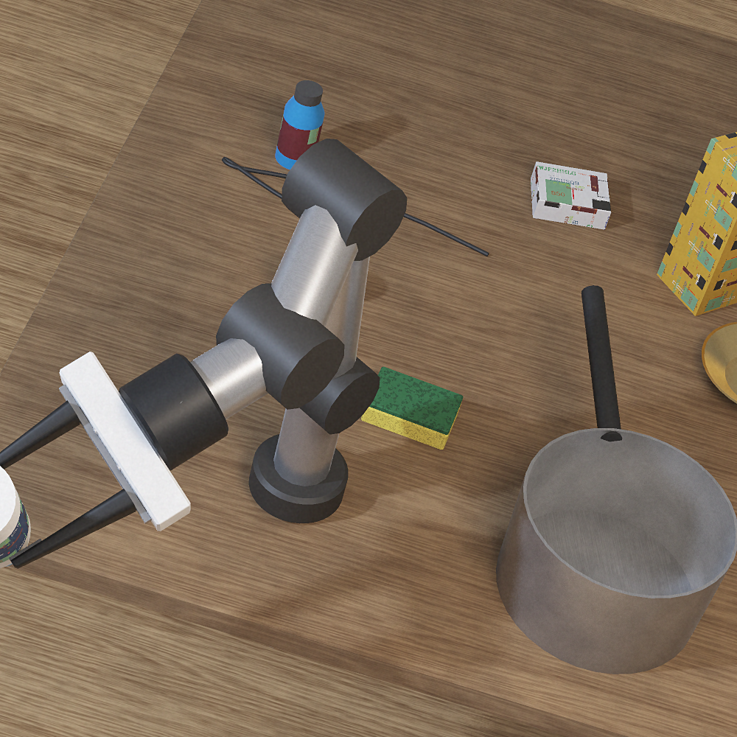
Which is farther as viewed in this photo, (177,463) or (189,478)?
(189,478)

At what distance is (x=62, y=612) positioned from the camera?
279.5cm

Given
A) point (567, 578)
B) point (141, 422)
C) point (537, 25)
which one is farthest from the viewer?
point (537, 25)

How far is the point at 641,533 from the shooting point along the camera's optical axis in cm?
188.2

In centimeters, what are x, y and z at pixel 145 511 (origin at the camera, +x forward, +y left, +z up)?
(147.9, 16.9, -10.8)

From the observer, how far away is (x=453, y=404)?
1.922 meters

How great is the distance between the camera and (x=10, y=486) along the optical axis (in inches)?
53.68

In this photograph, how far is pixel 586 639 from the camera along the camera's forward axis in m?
1.727

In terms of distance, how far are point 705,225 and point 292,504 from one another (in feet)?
1.930

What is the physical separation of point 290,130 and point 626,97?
0.487 metres

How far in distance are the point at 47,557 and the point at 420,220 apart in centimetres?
63.7

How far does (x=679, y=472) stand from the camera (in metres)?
1.822

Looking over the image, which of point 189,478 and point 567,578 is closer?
point 567,578

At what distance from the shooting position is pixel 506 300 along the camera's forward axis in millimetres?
2092

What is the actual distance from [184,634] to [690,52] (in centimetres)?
108.5

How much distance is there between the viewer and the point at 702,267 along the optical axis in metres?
2.101

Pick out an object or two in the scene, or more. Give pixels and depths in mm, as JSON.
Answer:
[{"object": "pot", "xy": [613, 536], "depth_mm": 1872}, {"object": "bottle", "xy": [300, 123], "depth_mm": 2132}]

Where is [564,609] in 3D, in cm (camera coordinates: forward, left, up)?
(171.6, -17.2, -21.2)
